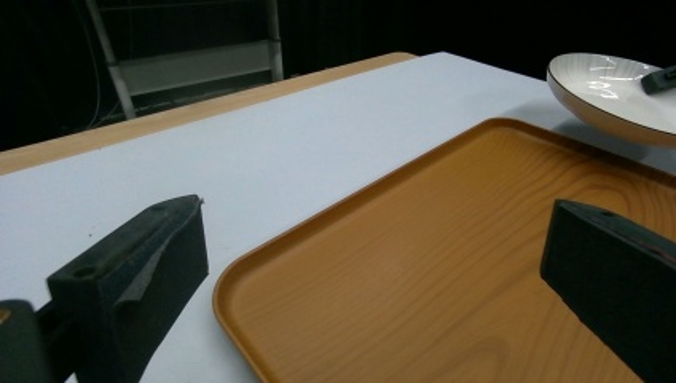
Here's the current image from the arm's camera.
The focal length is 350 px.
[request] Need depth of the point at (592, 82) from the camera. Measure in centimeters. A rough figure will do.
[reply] approx. 41 centimeters
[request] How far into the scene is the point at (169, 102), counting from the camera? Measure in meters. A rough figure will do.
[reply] approx. 1.63 meters
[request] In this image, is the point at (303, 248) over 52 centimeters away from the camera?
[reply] no
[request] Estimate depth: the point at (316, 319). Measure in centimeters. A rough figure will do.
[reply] approx. 21 centimeters
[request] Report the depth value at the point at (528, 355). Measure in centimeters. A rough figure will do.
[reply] approx. 19 centimeters
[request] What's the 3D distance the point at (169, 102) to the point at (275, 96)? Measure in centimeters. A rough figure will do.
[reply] approx. 135 centimeters
